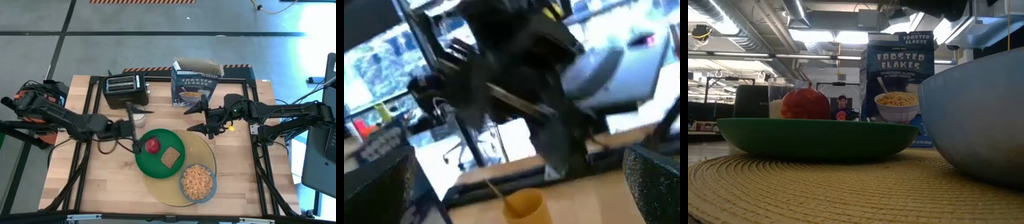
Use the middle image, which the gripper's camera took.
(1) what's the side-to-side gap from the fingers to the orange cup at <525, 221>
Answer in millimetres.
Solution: right 45
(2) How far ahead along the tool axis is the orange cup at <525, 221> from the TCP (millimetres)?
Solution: 282
